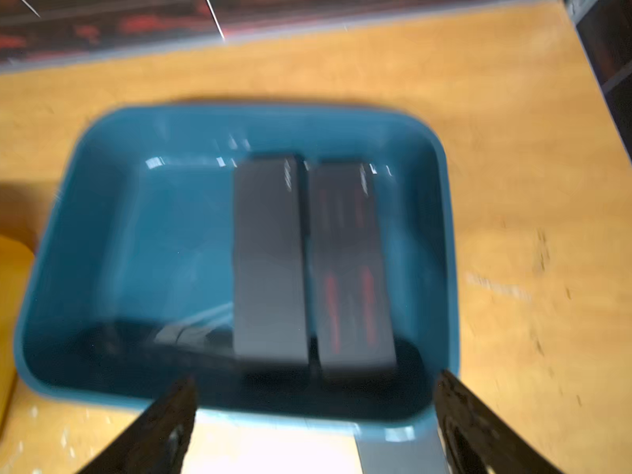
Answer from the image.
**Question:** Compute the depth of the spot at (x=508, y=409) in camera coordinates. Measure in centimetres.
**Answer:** 24.9cm

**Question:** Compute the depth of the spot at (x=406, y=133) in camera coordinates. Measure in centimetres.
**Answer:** 25.0cm

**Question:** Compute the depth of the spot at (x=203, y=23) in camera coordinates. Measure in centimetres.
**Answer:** 37.5cm

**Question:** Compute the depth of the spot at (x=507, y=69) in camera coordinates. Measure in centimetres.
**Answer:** 33.9cm

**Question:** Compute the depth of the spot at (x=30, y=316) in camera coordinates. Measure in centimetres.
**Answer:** 20.5cm

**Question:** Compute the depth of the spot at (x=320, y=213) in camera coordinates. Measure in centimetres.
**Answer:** 26.5cm

